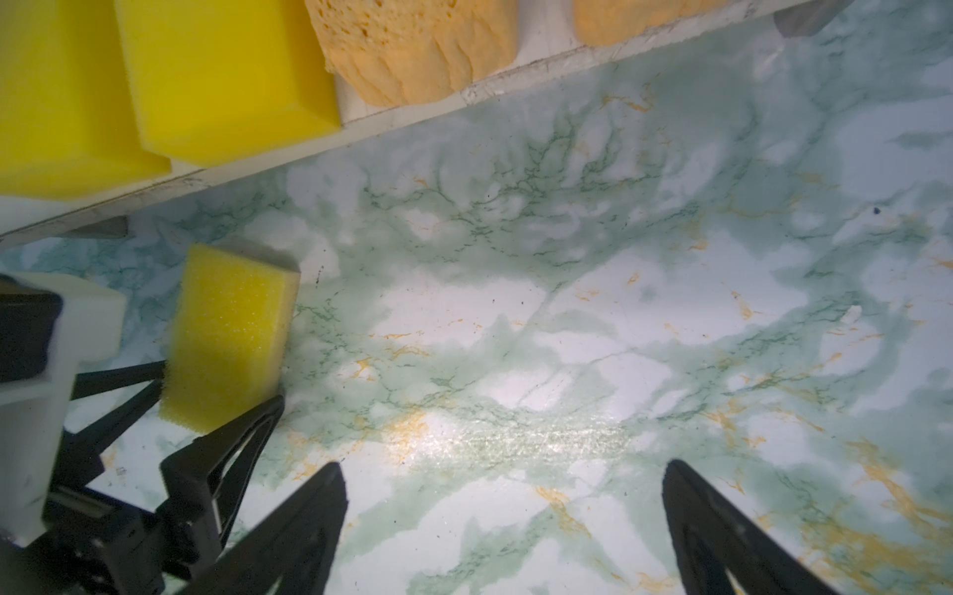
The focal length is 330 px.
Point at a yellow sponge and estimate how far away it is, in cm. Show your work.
Position in the image: (236, 302)
Edge pixels: (171, 332), (282, 355)
Apparent span = √((282 - 171)² + (355 - 332)²) = 113 px
Real span ≈ 7.4 cm
Distance from the camera = focal length · real span / apparent span = 330 · 7.4 / 113 = 21.6 cm
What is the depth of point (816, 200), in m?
0.175
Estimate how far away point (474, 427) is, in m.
0.212
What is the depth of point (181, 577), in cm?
17.4
